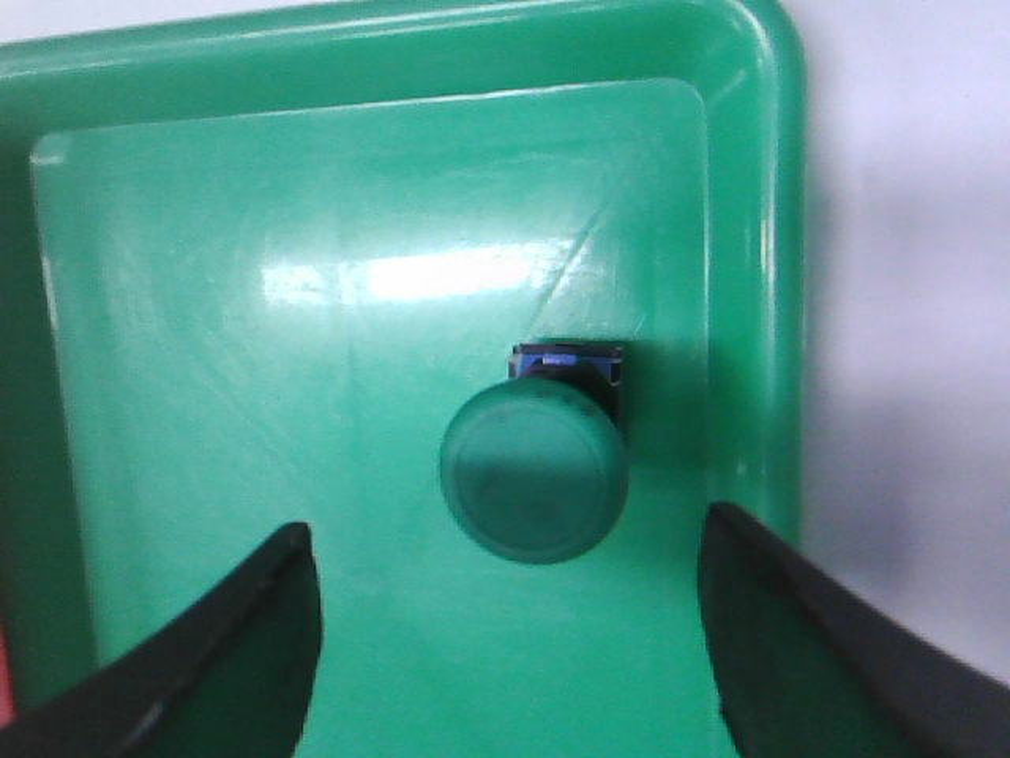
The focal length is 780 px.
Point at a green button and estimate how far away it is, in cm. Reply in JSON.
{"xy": [534, 461], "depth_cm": 15.4}
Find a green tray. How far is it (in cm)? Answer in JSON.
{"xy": [310, 217], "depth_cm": 24.0}
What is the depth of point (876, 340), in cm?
20.9
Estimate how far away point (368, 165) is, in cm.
23.4
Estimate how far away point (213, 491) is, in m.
0.256
